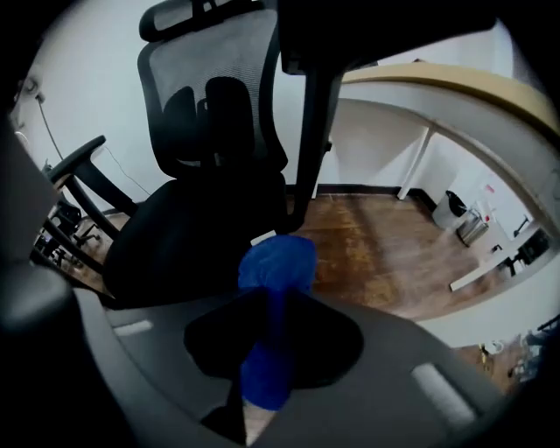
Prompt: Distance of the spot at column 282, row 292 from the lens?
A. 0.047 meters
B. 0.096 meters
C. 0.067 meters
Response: B

